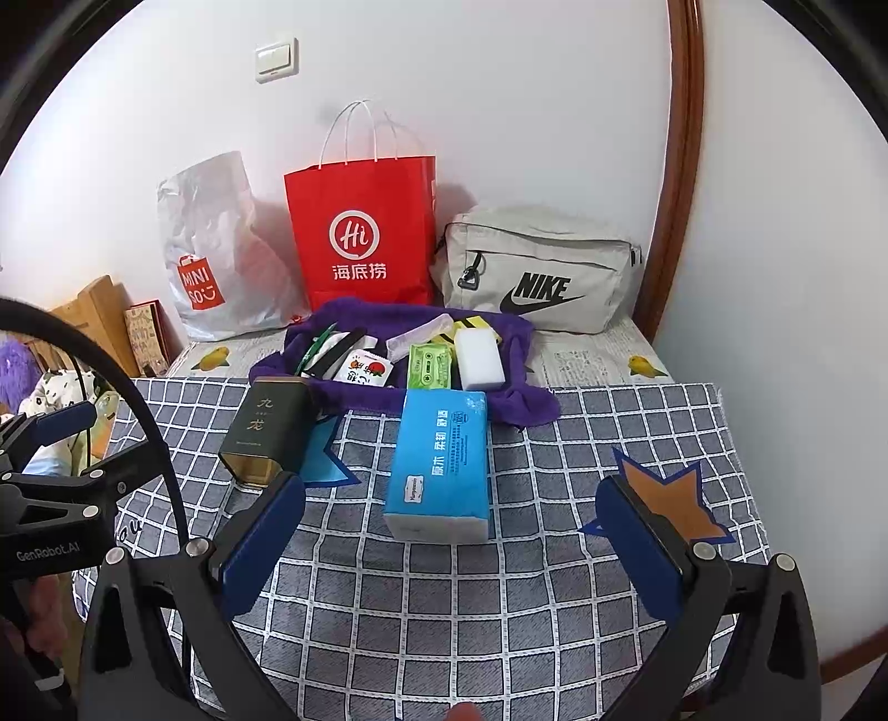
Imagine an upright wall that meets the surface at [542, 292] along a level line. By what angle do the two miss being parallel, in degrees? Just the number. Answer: 18
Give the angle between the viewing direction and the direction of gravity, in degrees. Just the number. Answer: 52
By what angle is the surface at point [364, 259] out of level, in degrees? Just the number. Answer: 90
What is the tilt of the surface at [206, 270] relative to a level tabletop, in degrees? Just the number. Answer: 89
